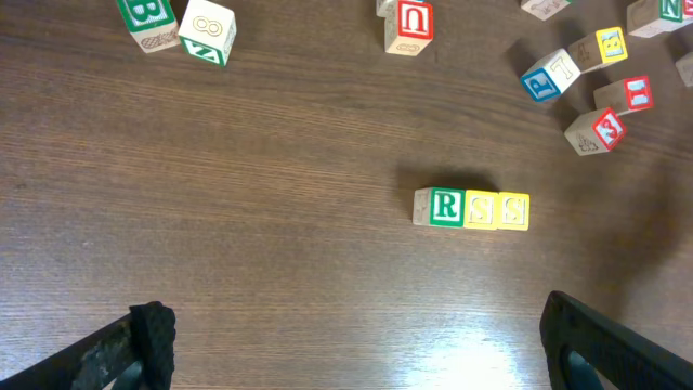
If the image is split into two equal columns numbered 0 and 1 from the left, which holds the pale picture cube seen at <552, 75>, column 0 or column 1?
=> Column 1
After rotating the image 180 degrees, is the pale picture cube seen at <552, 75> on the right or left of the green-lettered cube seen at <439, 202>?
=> Left
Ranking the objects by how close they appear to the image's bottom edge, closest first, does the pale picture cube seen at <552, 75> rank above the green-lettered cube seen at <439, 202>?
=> No
